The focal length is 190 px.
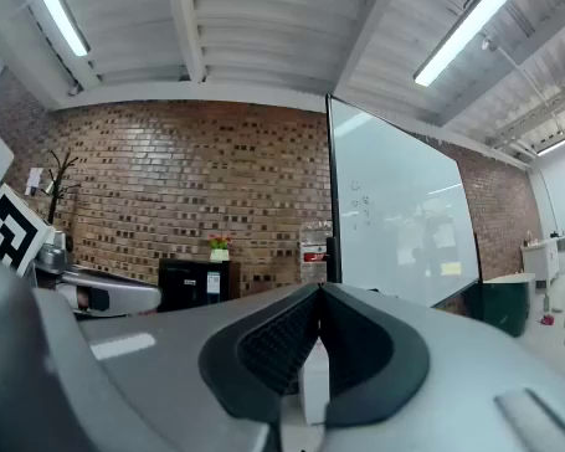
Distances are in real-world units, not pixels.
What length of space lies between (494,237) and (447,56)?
1997mm

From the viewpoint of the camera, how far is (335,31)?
3.039ft

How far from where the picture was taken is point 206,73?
4.748 ft

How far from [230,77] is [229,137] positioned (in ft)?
2.477

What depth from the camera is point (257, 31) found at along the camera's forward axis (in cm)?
101.3

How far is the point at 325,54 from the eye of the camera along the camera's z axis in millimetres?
1150

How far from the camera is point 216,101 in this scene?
1.398 m

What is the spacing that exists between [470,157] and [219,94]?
286.9 cm

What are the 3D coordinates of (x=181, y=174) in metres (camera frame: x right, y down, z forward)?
(-0.736, -0.344, 1.294)

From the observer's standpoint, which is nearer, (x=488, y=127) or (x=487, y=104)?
(x=487, y=104)

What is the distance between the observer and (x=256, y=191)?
52.45 inches

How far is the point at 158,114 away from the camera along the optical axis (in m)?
1.339

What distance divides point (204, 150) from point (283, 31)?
1111 mm

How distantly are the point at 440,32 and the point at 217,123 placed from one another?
1.969 m

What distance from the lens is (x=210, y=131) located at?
1.356 metres

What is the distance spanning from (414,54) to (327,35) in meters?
0.785

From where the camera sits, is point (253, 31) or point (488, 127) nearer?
point (253, 31)

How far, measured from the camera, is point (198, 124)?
4.445ft

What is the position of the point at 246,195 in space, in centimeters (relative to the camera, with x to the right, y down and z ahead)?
(-25.5, -20.8, 132.2)

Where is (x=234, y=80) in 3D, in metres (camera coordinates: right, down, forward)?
(-0.546, -1.387, 1.529)
